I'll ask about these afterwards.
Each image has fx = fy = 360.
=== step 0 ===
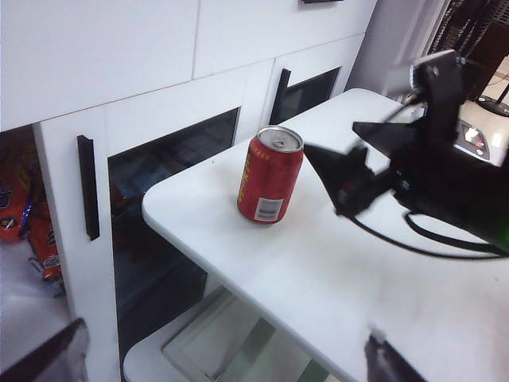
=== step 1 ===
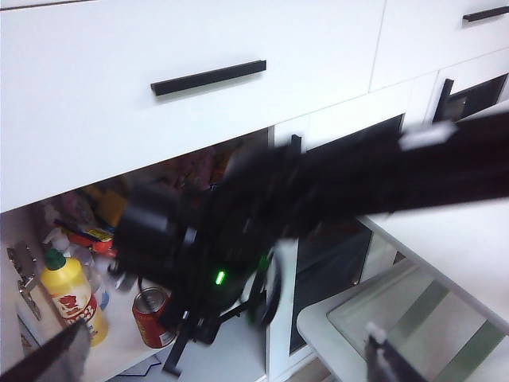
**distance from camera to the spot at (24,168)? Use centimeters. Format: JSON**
{"answer_cm": 37.6}

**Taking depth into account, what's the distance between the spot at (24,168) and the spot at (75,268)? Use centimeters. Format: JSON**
{"answer_cm": 26.6}

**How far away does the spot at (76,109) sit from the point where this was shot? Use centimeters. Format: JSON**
{"answer_cm": 37.3}

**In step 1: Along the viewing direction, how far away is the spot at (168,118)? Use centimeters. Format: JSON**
{"answer_cm": 43.7}

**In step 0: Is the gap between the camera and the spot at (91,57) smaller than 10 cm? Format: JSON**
{"answer": false}

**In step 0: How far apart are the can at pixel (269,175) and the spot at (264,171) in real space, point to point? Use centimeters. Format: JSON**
{"answer_cm": 0.8}

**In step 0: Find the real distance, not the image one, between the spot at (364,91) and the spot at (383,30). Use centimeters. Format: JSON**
{"answer_cm": 14.7}

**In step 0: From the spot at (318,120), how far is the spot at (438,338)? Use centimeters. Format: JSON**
{"answer_cm": 45.4}

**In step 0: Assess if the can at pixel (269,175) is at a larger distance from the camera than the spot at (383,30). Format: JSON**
{"answer": false}

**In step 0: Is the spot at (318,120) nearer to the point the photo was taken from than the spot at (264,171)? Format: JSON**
{"answer": false}

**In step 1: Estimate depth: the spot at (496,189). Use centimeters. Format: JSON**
{"answer_cm": 20.7}

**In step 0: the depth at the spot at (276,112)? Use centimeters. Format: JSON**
{"answer_cm": 70.8}

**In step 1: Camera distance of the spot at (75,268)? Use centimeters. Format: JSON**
{"answer_cm": 58.9}

